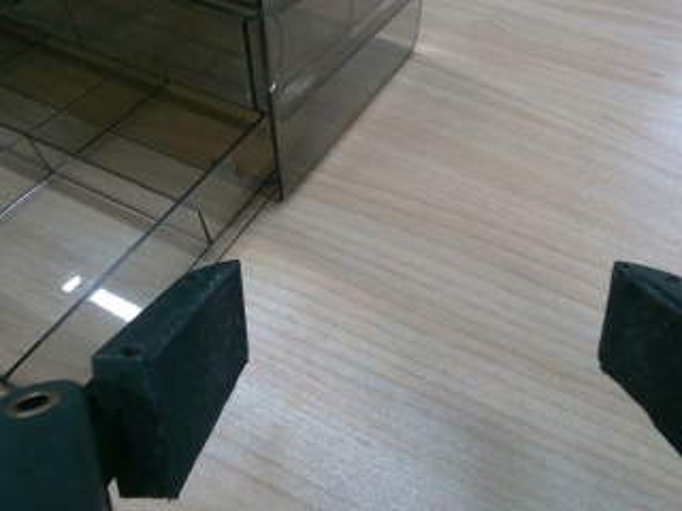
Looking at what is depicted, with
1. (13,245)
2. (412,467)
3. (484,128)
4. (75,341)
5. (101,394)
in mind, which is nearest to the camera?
(101,394)

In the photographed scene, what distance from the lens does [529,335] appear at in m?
0.15

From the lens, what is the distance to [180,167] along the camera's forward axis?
0.621ft

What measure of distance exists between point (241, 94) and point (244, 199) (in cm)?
4.3

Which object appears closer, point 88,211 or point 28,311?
point 28,311

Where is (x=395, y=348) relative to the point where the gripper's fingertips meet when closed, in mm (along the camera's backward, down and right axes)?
(-32, 22, -2)

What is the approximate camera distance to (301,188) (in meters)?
0.18

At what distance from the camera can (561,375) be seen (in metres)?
0.14

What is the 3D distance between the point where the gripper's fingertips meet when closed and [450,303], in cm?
4.7

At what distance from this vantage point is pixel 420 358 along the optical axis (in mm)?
141

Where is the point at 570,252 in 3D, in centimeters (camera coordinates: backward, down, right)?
(-16.6, -0.1, 8.6)

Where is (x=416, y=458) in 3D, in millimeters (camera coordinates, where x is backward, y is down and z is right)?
(-123, 55, 21)

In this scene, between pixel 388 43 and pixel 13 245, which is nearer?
pixel 13 245

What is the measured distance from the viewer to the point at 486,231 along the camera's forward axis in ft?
0.56

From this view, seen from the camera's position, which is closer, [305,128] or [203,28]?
[203,28]

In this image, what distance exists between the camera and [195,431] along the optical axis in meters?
0.07

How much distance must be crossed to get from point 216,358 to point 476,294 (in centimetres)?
9.9

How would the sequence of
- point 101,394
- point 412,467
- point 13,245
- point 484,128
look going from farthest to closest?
point 484,128
point 13,245
point 412,467
point 101,394

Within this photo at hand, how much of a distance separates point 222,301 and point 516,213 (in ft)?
0.43

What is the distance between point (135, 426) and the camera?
66 mm

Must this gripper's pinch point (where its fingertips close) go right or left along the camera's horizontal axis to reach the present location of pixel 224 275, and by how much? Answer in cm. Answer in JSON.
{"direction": "left", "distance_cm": 4.0}

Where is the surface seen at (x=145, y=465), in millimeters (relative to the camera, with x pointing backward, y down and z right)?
(-67, 29, -27)

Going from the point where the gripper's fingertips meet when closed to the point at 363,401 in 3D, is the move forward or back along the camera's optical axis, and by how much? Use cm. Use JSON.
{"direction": "forward", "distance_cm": 2.2}

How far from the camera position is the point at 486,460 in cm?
12.3

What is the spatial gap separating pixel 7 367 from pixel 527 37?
287mm

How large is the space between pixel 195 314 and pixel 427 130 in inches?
6.31

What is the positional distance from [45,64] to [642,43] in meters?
0.32
